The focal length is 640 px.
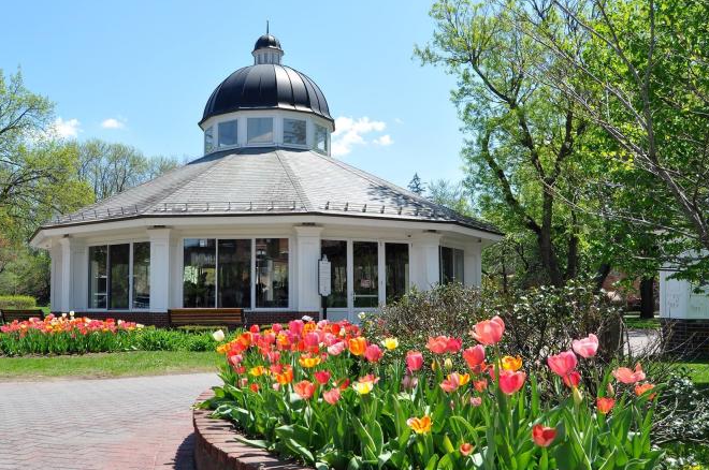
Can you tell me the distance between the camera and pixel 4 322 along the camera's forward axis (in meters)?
18.2

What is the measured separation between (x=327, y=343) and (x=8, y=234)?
35399 millimetres

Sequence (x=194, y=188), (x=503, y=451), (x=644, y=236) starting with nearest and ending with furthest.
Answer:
1. (x=503, y=451)
2. (x=644, y=236)
3. (x=194, y=188)

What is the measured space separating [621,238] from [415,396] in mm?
6479

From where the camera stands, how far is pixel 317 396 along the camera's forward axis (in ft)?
13.2

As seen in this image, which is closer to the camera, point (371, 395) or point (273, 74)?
point (371, 395)

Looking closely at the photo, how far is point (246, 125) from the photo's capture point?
25.4 meters

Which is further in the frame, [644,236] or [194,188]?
[194,188]

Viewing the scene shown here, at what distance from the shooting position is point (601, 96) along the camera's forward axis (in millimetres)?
5690

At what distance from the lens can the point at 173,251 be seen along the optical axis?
19.1 m

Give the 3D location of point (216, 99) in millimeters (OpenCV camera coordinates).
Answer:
(-5738, -5646, 26313)

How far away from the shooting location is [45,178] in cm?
3385

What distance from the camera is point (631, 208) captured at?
814 centimetres

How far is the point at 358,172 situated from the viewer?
2510 centimetres

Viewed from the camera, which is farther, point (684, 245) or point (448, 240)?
point (448, 240)

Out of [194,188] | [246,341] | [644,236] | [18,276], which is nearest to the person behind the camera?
[246,341]

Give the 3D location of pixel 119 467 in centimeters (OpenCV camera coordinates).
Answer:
(-191, 190, 515)

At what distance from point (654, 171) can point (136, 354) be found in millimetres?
11365

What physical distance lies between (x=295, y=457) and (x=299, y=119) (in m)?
23.1

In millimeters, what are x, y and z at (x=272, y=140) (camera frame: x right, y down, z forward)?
(-3291, -3804, 25410)

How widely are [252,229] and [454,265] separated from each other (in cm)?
764

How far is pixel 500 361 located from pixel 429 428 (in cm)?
63

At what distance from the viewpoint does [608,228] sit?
8936 millimetres
